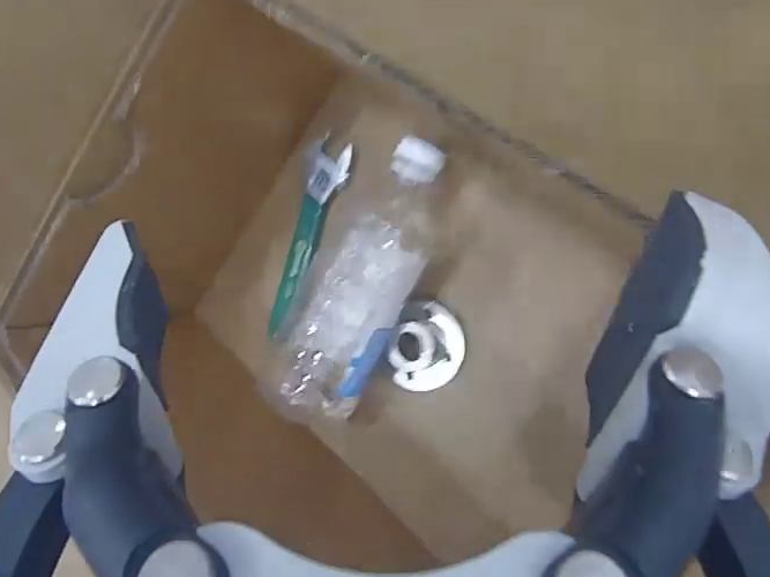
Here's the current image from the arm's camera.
Before I do anything, I need to know how wide the round silver metal fitting is. Answer in cm. A rough figure will do. Return JSON.
Answer: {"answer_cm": 5}
At what distance from the camera does the white cap appear, in cm? A rough figure will do. Return JSON.
Answer: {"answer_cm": 34}
Estimate how far from the lens the green-handled adjustable wrench is. Answer in cm. A rough figure will do. Return JSON.
Answer: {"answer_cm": 39}
